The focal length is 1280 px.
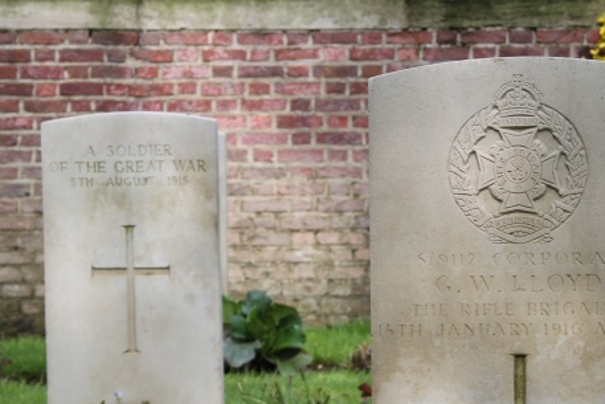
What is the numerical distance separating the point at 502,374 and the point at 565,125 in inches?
26.9

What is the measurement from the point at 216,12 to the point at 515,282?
19.5 ft

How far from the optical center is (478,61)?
347cm

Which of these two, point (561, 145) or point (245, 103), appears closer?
point (561, 145)

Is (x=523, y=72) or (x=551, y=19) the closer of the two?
(x=523, y=72)

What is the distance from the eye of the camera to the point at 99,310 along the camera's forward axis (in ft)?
19.4

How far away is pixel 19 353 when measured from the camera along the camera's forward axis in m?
8.05

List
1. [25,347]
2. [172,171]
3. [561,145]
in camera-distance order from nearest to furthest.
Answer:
[561,145], [172,171], [25,347]

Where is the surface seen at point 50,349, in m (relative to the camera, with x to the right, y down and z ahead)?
(-1.17, 0.68, 5.89)

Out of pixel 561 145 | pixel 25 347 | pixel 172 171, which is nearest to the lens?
pixel 561 145

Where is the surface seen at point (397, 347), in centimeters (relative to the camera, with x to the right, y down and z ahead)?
(26, 39, 343)

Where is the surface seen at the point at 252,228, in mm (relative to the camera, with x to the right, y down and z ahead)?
(-357, 188, 9035)

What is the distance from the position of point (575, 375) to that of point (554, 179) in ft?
1.72

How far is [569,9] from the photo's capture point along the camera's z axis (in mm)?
9058

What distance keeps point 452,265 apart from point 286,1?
5.87m

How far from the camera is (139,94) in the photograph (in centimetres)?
898

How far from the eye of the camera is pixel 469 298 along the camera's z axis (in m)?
3.41

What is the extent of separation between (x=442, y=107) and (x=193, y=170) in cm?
262

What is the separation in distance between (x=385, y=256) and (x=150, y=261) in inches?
104

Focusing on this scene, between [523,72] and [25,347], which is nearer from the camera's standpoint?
[523,72]

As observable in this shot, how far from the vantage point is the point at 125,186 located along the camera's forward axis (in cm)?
590

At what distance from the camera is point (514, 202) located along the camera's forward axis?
11.2 feet

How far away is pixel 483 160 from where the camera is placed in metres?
3.40
